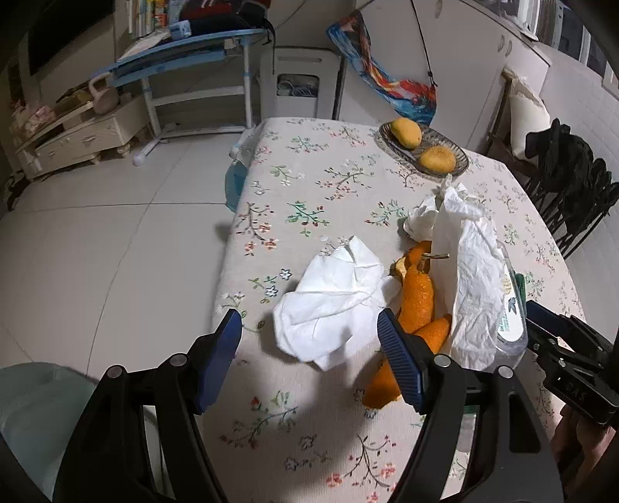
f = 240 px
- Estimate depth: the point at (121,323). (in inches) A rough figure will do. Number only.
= 21
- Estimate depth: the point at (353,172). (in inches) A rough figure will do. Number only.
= 10
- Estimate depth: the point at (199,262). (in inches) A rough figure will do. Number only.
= 27
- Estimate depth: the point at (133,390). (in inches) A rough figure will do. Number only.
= 2
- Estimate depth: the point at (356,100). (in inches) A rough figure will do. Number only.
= 37
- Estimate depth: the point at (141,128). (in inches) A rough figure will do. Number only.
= 40
